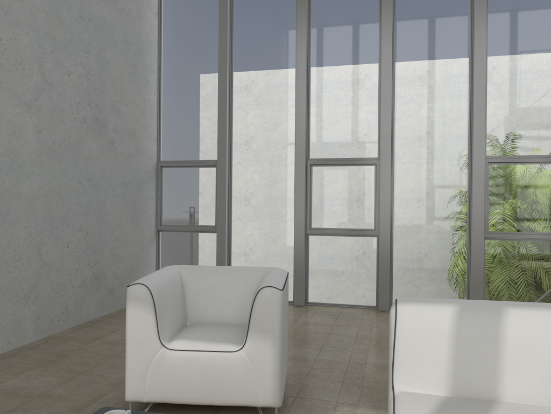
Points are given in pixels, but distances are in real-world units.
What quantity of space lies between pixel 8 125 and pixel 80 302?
67.3 inches

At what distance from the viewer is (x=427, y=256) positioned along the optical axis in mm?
5023

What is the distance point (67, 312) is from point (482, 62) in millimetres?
4602

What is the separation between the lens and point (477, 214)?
4796 millimetres

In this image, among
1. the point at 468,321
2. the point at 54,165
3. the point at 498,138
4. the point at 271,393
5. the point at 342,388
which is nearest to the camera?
the point at 468,321

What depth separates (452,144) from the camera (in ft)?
16.3

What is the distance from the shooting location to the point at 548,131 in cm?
474

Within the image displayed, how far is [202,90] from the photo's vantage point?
5642 mm

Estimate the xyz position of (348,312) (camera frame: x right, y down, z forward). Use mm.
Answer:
(764, 1094, 4965)

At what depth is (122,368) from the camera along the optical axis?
3.21 meters

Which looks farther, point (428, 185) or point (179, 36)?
point (179, 36)

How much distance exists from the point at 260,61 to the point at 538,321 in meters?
4.34

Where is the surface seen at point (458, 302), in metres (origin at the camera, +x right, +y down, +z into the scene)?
(0.77, 0.40, 2.01)

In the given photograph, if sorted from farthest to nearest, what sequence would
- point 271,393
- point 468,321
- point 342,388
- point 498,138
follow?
point 498,138 → point 342,388 → point 271,393 → point 468,321

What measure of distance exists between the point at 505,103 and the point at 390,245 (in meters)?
1.84

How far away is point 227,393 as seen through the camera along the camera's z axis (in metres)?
2.42

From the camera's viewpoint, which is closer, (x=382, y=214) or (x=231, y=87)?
(x=382, y=214)

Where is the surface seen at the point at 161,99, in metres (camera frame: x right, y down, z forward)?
(-1.38, -1.30, 5.77)

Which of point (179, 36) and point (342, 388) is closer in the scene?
point (342, 388)

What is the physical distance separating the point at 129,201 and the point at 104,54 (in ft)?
4.98

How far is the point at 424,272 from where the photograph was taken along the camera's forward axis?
16.5 ft

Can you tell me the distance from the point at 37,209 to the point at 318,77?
3.16 metres

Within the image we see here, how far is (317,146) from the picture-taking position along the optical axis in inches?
209
